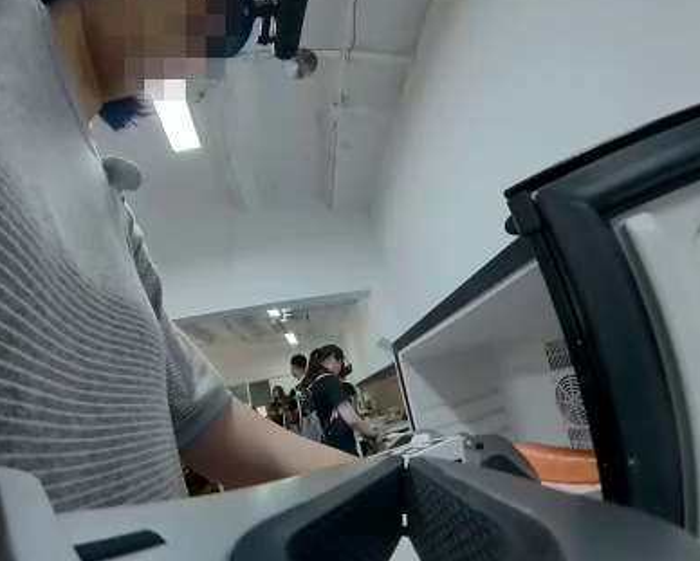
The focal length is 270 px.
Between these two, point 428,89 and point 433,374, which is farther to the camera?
point 428,89

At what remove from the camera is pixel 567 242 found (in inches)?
3.77

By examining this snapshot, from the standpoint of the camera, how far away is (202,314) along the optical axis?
2733mm

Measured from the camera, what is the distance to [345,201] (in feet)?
10.466

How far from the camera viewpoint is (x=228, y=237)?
9.873 feet

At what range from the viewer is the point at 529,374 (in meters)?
0.395

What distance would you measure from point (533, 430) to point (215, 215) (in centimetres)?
343.4

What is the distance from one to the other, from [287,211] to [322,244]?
0.566 m

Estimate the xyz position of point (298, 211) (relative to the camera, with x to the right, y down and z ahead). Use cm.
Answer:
(-60.0, -79.5, 320.7)

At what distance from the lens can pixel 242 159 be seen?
2.504 metres

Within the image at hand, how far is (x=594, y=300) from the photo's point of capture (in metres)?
0.084

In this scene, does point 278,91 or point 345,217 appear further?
point 345,217

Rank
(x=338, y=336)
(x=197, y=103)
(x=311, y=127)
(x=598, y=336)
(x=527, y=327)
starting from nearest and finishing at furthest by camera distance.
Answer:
(x=598, y=336) → (x=527, y=327) → (x=197, y=103) → (x=311, y=127) → (x=338, y=336)

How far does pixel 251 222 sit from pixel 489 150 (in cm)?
261.7

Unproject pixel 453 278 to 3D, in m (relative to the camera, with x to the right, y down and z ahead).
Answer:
(0.639, -0.023, 1.614)

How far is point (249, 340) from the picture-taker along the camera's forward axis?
15.659 feet

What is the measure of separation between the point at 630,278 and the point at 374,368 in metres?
3.523

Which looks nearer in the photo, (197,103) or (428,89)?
(428,89)

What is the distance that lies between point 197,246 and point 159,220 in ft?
2.053

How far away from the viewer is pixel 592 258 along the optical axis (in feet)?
0.283

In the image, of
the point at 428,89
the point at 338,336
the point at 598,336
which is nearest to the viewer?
the point at 598,336

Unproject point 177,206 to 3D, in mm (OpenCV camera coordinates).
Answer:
(-2020, -900, 3043)

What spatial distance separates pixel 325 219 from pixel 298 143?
3.100 feet
